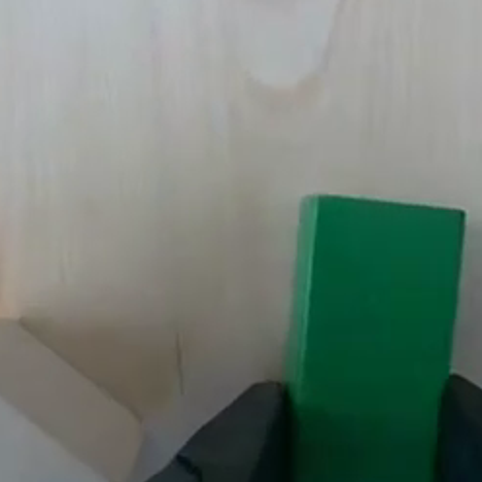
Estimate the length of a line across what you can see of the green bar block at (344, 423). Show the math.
Actual size ≈ 2.2 cm
Edge pixels: (294, 419), (435, 433)
Size in pixels = √((435 − 294)² + (433 − 419)²) = 142 px
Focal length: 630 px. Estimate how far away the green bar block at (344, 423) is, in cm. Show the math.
Distance from the camera = focal length × actual size ÷ size in pixels = 630 × 2.2 ÷ 142 = 9.8 cm
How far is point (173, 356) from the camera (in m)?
0.100
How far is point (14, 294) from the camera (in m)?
0.096
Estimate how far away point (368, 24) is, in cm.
9.8
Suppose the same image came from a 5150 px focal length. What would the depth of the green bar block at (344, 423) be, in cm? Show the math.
Distance from the camera = focal length × actual size ÷ size in pixels = 5150 × 2.2 ÷ 142 = 79.8 cm
